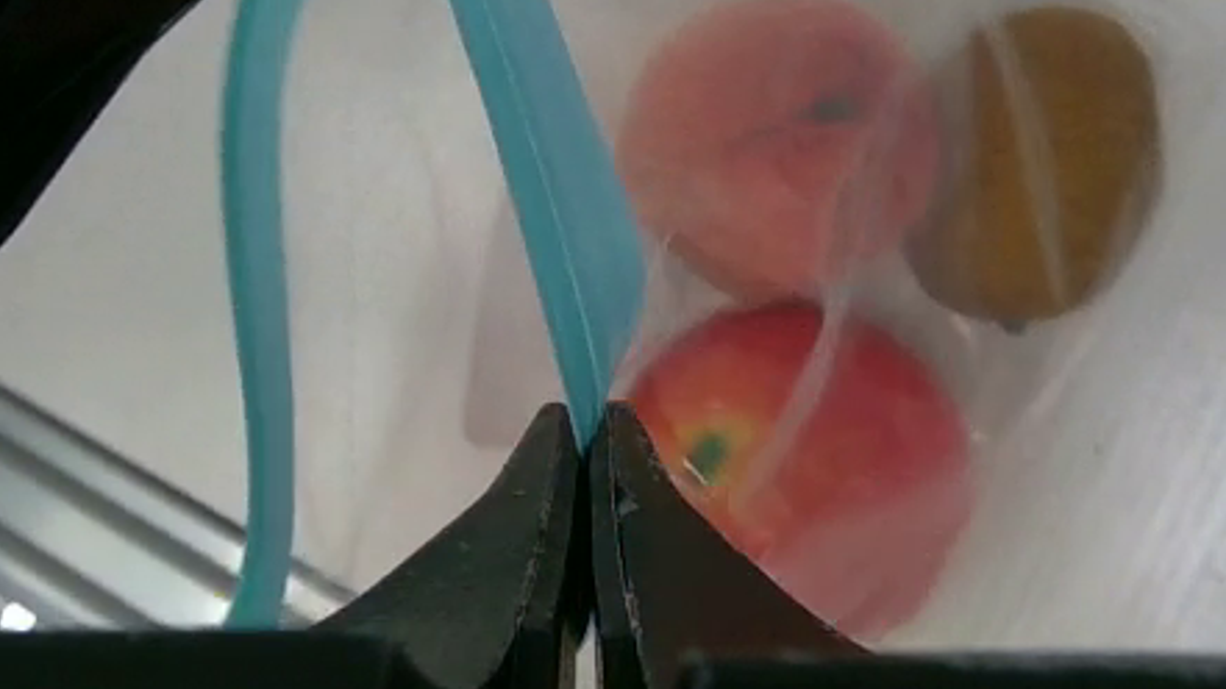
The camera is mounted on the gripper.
1. To pass between the red fruit near [777, 131] and the brownish-orange fruit near [1049, 98] without going around either, which side of the red fruit near [777, 131] should the fingers skim past, left or right?
right
2. Is it accurate to tell a viewer of this photo that the red fruit near [777, 131] sits on the right side of the brownish-orange fruit near [1049, 98]?
no
